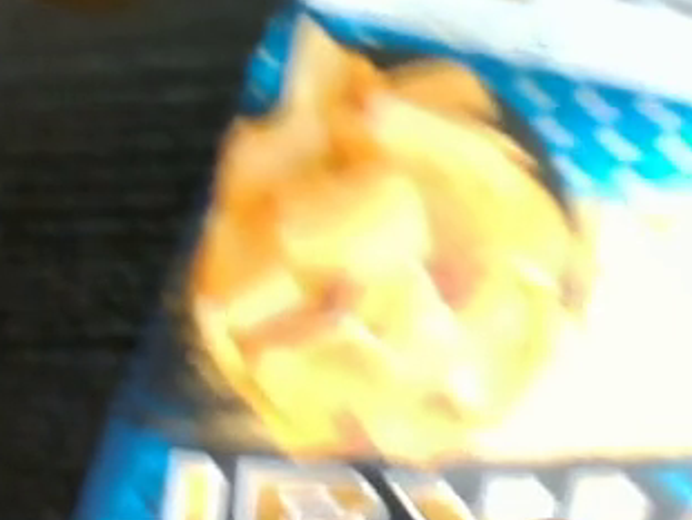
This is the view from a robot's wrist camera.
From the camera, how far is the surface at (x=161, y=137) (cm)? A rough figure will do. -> 28
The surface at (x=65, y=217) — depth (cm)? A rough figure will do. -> 28
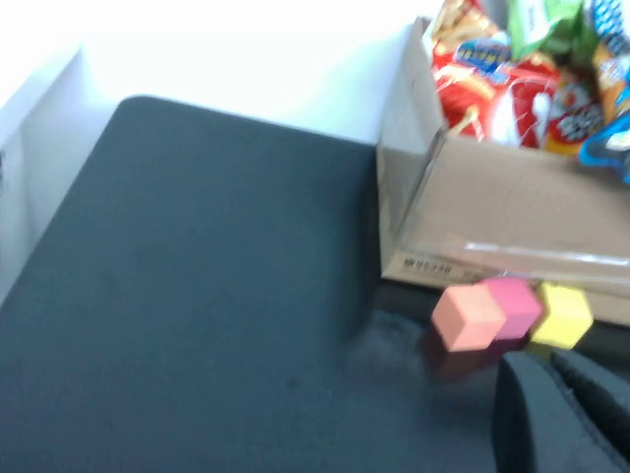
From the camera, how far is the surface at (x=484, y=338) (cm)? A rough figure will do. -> 45
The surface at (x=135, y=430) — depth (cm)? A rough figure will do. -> 35
